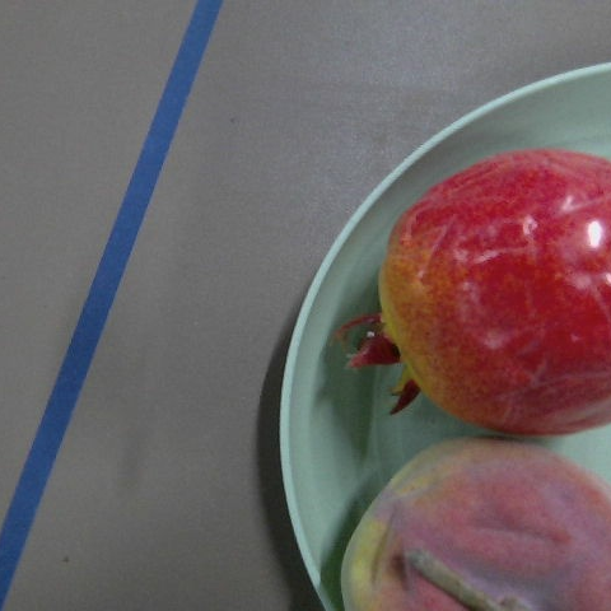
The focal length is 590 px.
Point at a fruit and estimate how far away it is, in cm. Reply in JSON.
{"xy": [503, 280], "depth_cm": 15.0}
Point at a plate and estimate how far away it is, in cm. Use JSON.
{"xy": [344, 446], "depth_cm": 19.9}
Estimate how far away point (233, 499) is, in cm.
20.8
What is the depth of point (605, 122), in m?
0.202
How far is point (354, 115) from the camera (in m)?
0.228
